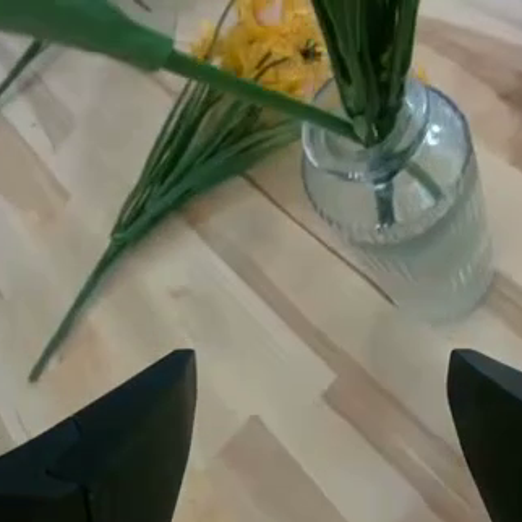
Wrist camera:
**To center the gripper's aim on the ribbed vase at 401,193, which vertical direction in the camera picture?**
Up, in its own frame.

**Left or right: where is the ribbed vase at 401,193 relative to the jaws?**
Easy: right.

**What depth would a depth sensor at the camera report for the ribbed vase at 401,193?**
It's about 0.144 metres away.

